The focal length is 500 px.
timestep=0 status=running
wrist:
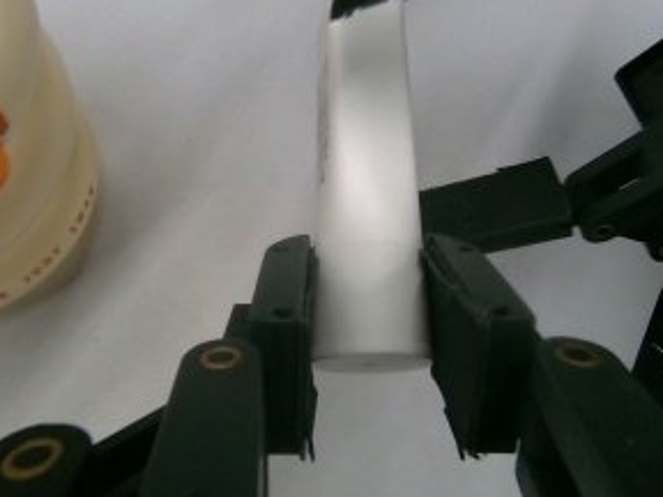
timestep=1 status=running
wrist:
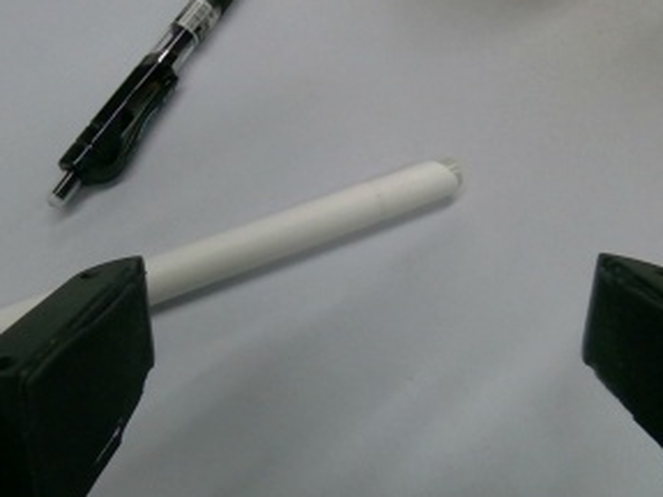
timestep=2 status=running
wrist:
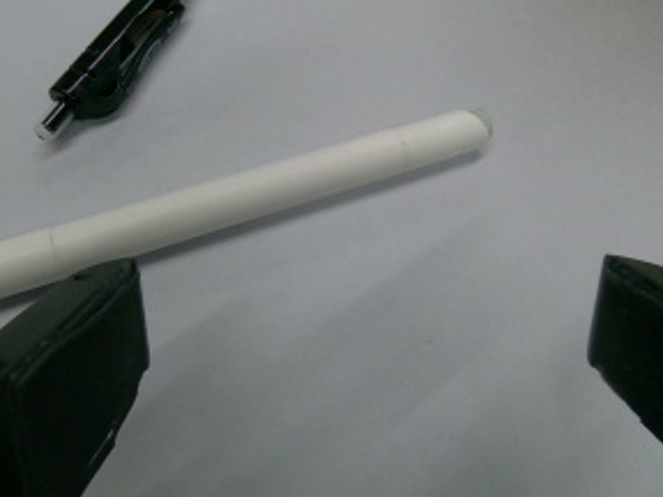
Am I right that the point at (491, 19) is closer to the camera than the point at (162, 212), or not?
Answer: no
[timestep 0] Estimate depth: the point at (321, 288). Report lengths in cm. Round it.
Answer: 8 cm.
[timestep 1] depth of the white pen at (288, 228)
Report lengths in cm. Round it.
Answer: Approximately 14 cm.
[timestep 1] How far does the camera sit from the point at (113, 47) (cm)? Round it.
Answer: It's about 18 cm away.
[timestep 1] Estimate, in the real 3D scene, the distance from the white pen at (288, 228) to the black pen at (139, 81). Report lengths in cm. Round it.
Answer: Straight line: 7 cm.
